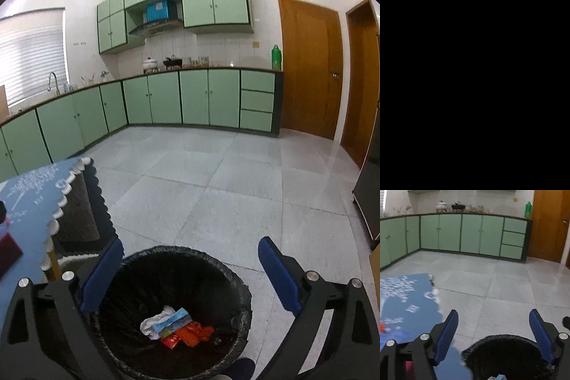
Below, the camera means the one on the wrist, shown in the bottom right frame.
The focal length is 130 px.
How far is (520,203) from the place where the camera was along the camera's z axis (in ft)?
6.520

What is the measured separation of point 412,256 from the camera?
2.132m

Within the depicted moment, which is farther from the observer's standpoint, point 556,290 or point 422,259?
point 422,259

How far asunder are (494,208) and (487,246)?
2.868 ft

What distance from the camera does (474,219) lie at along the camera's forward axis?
1.913 meters

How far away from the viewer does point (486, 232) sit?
6.447 feet

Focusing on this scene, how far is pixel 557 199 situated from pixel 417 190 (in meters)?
2.985

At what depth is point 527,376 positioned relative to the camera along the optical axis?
419 mm

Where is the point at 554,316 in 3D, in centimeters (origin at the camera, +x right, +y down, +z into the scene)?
(68.3, 29.2, 94.5)

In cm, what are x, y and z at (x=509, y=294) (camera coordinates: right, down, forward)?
(34.3, 9.8, 124.3)

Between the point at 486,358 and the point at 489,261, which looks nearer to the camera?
the point at 486,358

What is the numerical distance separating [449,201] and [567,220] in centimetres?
254.7

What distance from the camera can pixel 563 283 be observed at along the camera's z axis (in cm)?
149.4

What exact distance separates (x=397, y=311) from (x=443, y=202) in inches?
100.53

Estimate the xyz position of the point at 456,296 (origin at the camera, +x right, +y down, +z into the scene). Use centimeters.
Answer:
(-17.6, 11.1, 118.5)

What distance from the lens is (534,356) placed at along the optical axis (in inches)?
15.95

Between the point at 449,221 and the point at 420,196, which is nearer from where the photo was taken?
the point at 449,221

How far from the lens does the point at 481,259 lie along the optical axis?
6.772 ft

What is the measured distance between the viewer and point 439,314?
276 millimetres

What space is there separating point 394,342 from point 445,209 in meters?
2.673

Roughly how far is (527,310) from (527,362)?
65.5 cm

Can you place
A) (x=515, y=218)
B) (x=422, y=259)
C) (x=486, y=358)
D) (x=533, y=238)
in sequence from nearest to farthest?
(x=486, y=358), (x=515, y=218), (x=422, y=259), (x=533, y=238)

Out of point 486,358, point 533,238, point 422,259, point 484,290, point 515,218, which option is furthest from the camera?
point 533,238
